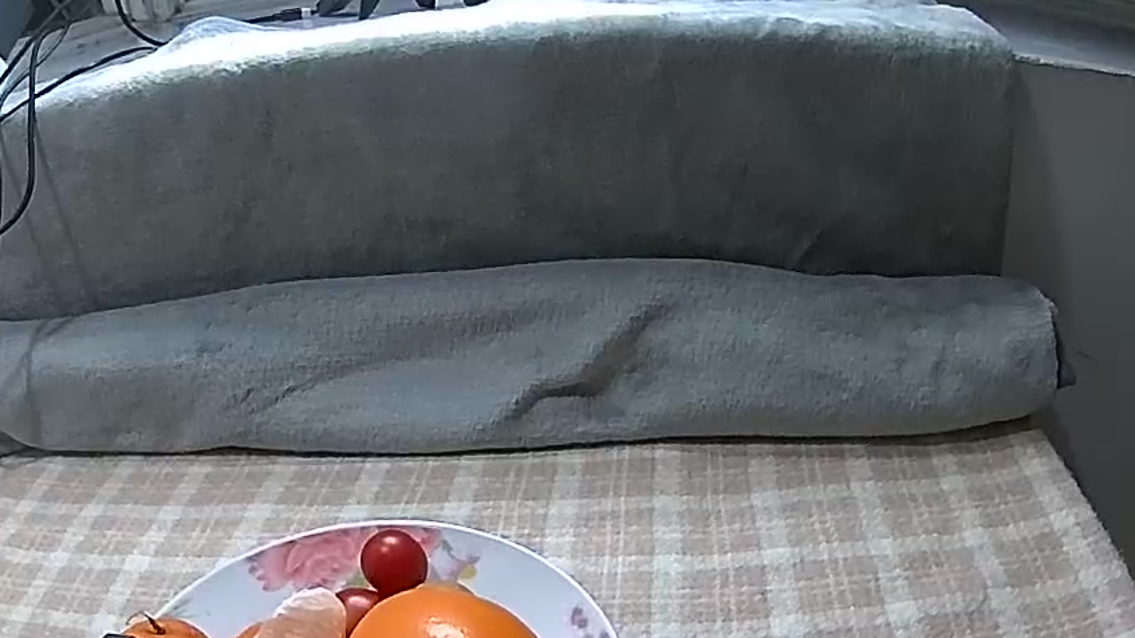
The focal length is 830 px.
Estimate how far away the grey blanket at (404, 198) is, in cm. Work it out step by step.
Physical size: about 21.4 cm
Edge pixels: (398, 18), (414, 449)
Size in the image = sqrt((414 - 398)^2 + (449 - 18)^2) = 431 px
Depth = focal length * physical size / size in the image = 830 * 21.4 / 431 = 41.2 cm
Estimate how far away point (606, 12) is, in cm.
36.4
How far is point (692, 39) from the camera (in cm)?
35.0
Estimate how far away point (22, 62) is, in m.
0.414
